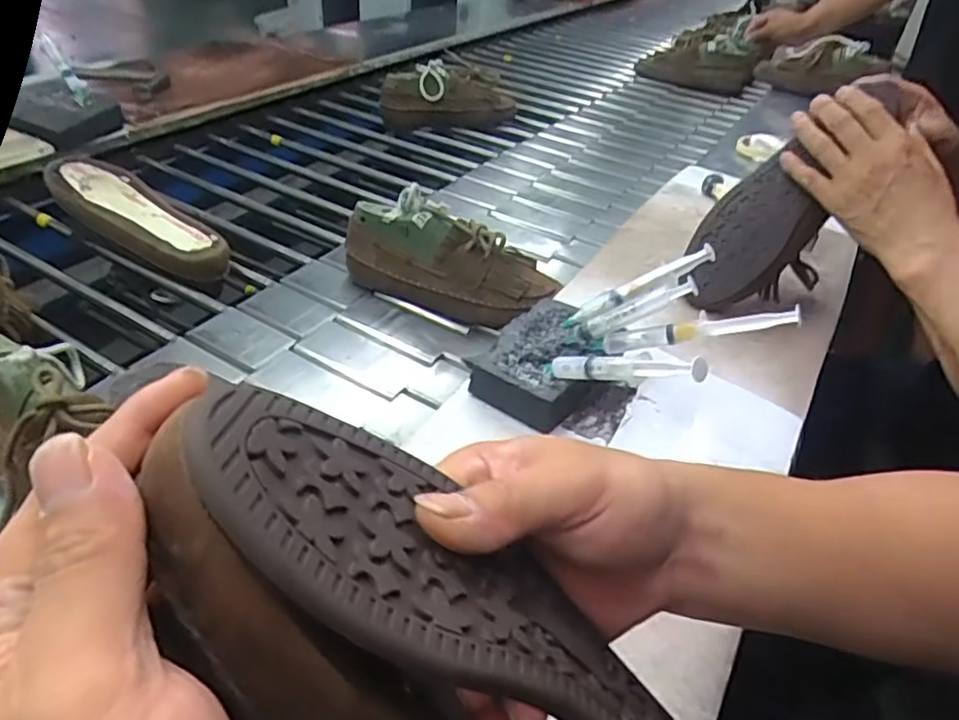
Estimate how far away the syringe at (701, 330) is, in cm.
48.9
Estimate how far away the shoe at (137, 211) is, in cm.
75.2
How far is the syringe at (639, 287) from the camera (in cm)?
55.6
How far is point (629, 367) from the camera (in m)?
0.447
